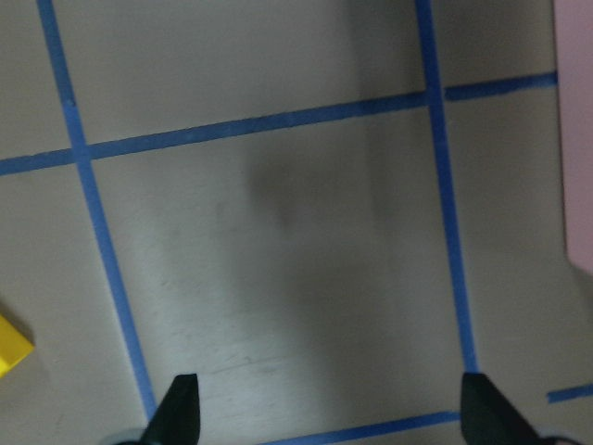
**Question:** How far off is the spot at pixel (94, 344) from whoever took this picture?
a) 30.7cm b) 58.9cm
**Answer:** a

**Question:** Report the point-to-point distance between the spot at pixel (94, 344) and the spot at pixel (119, 418).
a) 6.0cm b) 12.1cm c) 24.4cm
**Answer:** a

**Question:** Camera distance of the spot at pixel (548, 324)?
a) 56.3cm b) 31.7cm
**Answer:** b

**Question:** how far away is the spot at pixel (494, 312) from the camera in this shot
a) 31.4cm b) 14.6cm c) 67.3cm
**Answer:** a

**Question:** How far does the spot at pixel (119, 418) lie from the point of view of this shot?
a) 31.7cm b) 19.4cm c) 11.9cm
**Answer:** a

**Question:** I'd like the distance from the camera to the spot at pixel (209, 340).
a) 31.0cm b) 10.8cm c) 21.8cm d) 15.3cm
**Answer:** a

